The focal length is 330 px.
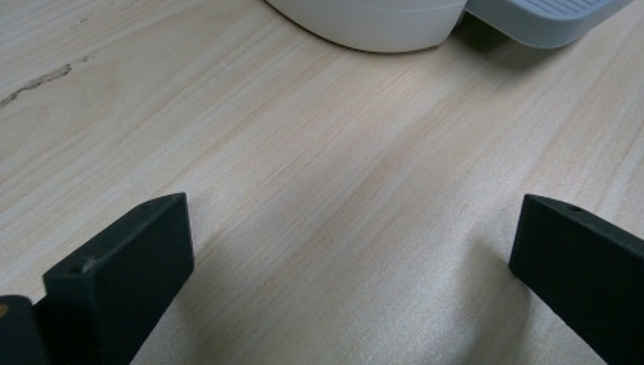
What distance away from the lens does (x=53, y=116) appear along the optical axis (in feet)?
0.40

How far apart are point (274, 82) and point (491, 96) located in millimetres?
84

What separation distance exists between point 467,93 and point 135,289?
125 millimetres

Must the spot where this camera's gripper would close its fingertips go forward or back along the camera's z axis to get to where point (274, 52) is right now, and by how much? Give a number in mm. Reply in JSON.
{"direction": "forward", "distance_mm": 23}

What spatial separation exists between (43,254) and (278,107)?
0.09 m

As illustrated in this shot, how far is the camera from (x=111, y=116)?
122mm

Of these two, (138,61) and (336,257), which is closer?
(336,257)

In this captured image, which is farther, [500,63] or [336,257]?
[500,63]

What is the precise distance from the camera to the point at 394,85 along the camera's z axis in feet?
0.42

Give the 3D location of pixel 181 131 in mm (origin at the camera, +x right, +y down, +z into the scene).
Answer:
(-51, -19, 119)

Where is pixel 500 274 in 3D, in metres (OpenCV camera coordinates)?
(0.052, 0.027, 0.096)

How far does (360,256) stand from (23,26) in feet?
0.57

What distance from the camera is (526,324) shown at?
0.296 feet

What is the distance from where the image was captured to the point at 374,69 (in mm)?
133

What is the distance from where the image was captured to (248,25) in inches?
5.69

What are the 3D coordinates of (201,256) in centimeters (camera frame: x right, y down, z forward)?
(-3.6, 2.2, 9.9)

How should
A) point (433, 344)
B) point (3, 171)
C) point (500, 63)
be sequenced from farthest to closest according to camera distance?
1. point (500, 63)
2. point (3, 171)
3. point (433, 344)

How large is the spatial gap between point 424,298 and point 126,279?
2.94 inches

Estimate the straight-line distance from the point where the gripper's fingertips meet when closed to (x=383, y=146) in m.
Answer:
0.02

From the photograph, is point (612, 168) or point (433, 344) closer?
point (433, 344)

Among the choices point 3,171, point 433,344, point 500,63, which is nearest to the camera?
point 433,344

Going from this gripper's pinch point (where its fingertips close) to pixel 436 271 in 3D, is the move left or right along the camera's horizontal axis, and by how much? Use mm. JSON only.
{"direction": "right", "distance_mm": 24}

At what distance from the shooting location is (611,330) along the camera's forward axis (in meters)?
0.06

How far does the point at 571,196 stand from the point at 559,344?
1.85 inches

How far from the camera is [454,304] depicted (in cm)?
9.3

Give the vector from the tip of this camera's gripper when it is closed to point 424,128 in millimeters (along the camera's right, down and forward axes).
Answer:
(28, -27, 6)

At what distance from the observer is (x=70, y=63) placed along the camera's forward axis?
134 mm
